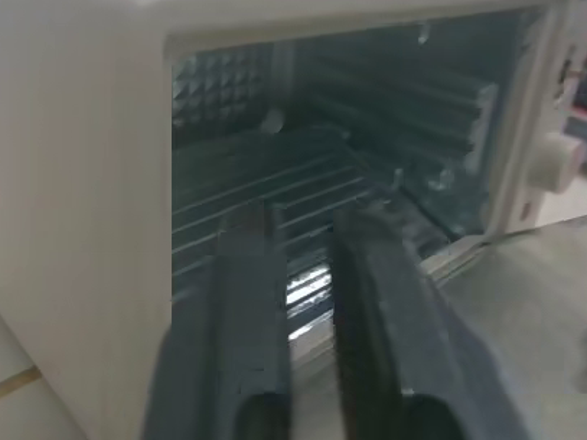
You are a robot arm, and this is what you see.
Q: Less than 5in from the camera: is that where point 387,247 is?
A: Yes
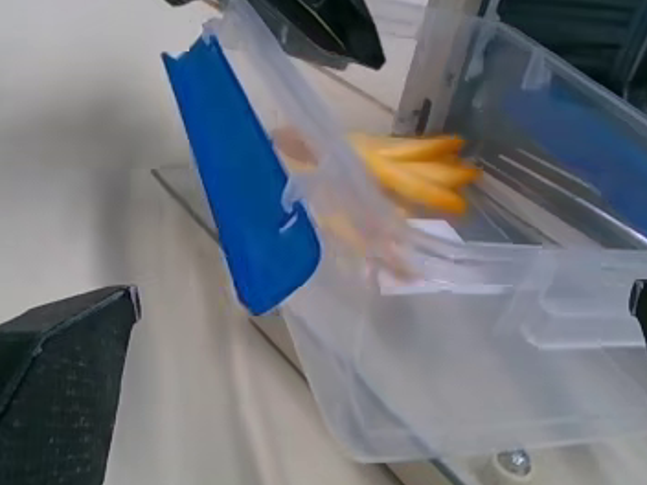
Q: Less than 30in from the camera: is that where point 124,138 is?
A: Yes
